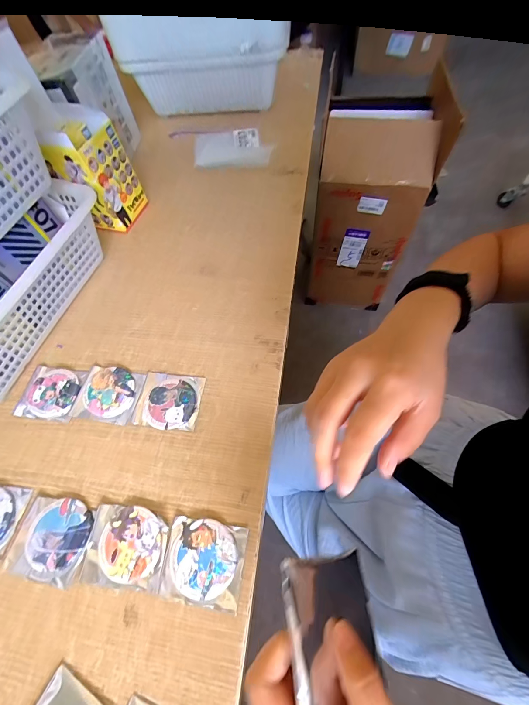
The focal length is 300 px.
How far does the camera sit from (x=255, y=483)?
0.320 m

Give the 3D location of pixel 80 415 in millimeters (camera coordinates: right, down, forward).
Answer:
(-227, 77, 366)

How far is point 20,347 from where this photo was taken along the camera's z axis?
1.259 ft

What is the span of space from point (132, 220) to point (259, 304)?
0.990ft

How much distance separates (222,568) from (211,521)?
42 mm

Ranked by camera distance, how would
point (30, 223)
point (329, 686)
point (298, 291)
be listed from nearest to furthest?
point (329, 686), point (30, 223), point (298, 291)

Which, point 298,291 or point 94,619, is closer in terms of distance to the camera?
point 94,619

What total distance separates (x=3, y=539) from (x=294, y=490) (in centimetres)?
35.2

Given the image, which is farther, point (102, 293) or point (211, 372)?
point (102, 293)

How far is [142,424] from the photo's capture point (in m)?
0.357

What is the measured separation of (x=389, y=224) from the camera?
0.913 m

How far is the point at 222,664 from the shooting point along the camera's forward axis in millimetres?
254

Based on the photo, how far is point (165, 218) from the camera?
0.545 metres

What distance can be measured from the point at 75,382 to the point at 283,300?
0.301 metres

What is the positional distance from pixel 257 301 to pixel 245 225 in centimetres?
15.3

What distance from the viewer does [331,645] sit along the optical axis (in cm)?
16.8

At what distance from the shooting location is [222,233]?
0.497 m

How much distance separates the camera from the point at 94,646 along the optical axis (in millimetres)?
265

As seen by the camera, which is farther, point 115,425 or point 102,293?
point 102,293

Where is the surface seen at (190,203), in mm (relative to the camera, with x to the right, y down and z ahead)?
(-133, -268, 532)

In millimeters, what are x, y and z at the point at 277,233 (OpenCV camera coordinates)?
(22, -202, 502)

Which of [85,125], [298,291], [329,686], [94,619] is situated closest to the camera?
[329,686]

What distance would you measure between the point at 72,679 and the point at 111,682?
34 millimetres
